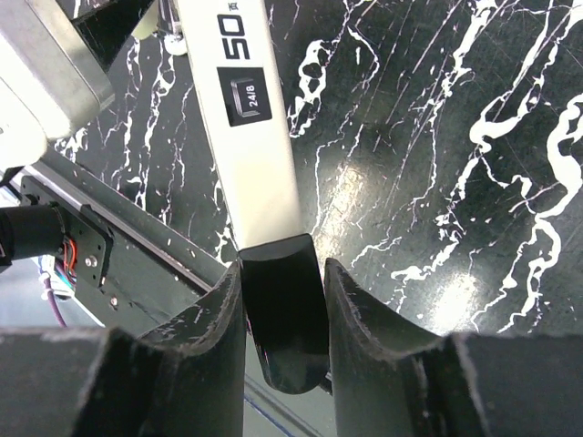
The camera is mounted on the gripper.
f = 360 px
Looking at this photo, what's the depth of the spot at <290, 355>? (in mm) 116 millimetres
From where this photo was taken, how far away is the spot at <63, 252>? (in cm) 44.3 centimetres
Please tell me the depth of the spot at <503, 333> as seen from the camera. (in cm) 22.0 centimetres
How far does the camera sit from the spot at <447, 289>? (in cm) 23.3 centimetres
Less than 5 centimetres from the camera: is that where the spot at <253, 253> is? No
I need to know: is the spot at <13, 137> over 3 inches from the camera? Yes
